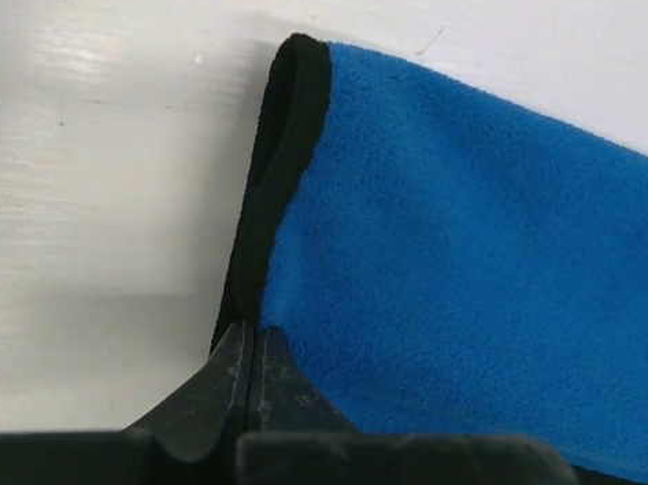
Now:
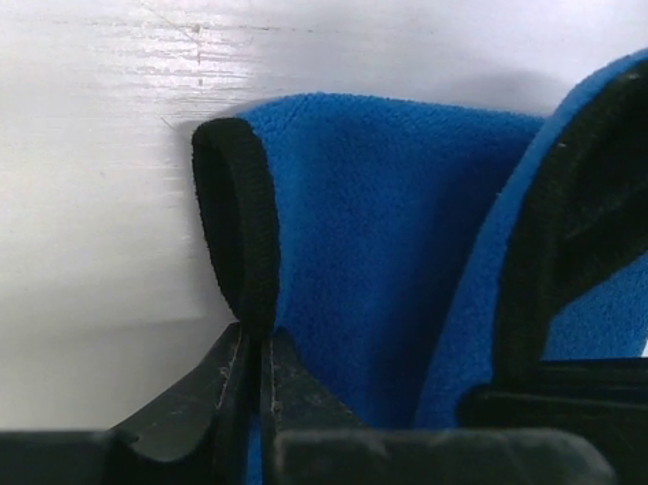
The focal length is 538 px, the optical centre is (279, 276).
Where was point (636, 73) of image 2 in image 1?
moved
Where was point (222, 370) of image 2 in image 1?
on the gripper
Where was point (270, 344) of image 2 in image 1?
on the gripper
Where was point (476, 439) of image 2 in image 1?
on the gripper
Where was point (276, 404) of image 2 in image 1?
on the gripper
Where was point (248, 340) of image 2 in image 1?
on the gripper
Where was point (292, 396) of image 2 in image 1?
on the gripper
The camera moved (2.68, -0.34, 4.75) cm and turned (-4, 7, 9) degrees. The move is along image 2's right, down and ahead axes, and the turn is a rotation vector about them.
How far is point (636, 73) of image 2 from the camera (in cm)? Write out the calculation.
In image 1: it moved, so can't triangulate
Estimated depth ≈ 9.8 cm
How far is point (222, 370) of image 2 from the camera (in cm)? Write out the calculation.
In image 1: it moves with the camera, so can't triangulate
Estimated depth ≈ 10.5 cm
